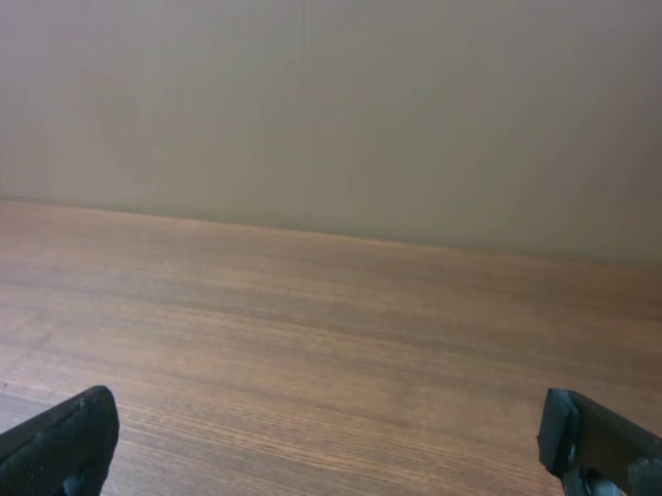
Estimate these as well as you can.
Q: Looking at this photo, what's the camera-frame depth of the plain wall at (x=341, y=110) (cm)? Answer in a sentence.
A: The camera sees the plain wall at (x=341, y=110) at a depth of 59.5 centimeters.
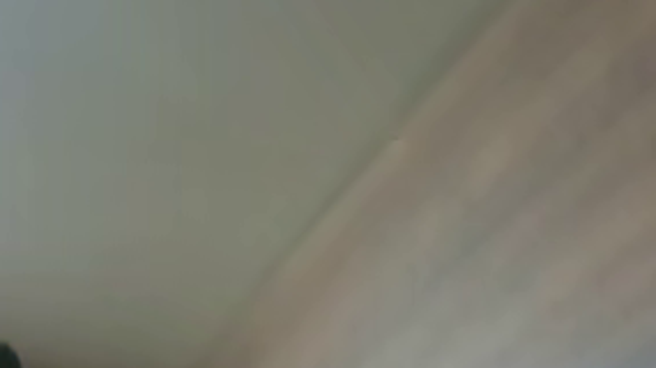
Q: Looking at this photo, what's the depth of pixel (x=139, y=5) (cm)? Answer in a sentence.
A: The camera sees pixel (x=139, y=5) at a depth of 72.0 centimeters.
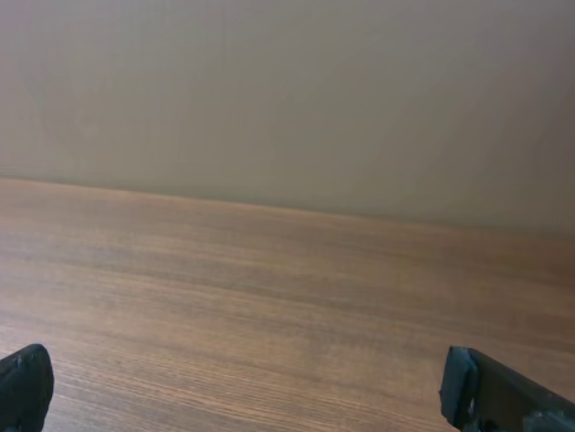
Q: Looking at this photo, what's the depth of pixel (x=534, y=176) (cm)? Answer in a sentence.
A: The camera sees pixel (x=534, y=176) at a depth of 58.8 centimeters.
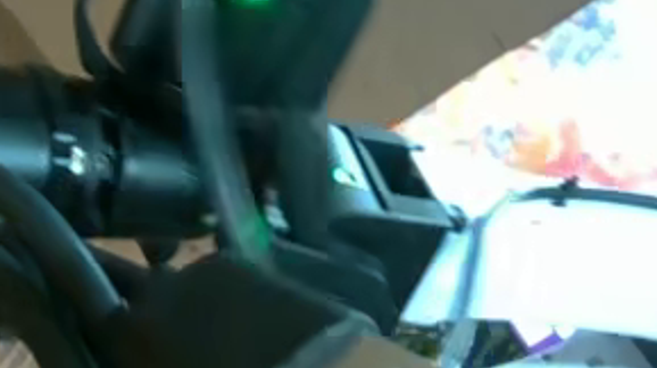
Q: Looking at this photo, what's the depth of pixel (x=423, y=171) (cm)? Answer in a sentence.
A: The camera sees pixel (x=423, y=171) at a depth of 30.2 centimeters.
